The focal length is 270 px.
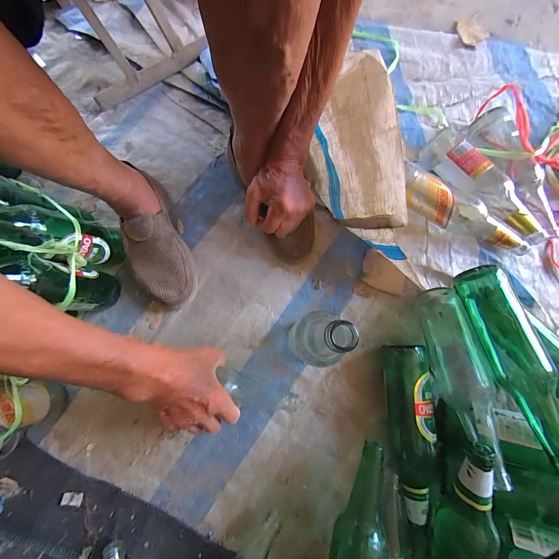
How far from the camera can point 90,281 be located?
17.12 inches

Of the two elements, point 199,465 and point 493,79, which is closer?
point 199,465

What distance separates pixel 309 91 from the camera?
34.8cm

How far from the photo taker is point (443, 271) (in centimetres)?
49.4

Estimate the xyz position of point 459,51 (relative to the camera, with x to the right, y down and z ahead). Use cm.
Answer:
(42.7, -54.0, 64.7)

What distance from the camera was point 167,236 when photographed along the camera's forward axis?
0.464 m

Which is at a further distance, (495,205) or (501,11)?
(501,11)

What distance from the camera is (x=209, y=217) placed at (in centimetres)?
53.6

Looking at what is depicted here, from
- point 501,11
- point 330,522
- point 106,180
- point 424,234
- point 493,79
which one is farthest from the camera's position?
point 501,11

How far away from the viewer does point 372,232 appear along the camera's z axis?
1.455ft

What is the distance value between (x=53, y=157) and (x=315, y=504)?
0.596 metres

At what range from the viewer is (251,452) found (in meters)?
0.447

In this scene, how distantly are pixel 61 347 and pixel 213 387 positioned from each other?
177 mm

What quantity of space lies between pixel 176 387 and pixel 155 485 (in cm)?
26.3

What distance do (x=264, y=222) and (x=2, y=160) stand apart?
312 mm

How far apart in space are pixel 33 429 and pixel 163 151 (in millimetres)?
564

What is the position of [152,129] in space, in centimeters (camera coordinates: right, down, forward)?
(-27.0, -31.9, 58.3)

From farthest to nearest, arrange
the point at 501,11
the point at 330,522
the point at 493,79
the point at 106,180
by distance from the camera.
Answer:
1. the point at 501,11
2. the point at 493,79
3. the point at 330,522
4. the point at 106,180

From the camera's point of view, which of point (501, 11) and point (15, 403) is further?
point (501, 11)

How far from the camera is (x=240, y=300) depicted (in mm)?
488

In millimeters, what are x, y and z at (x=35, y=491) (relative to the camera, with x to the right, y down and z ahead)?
(-402, 350, 449)

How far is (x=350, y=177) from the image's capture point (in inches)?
17.06

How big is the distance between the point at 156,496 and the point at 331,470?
29.0 cm
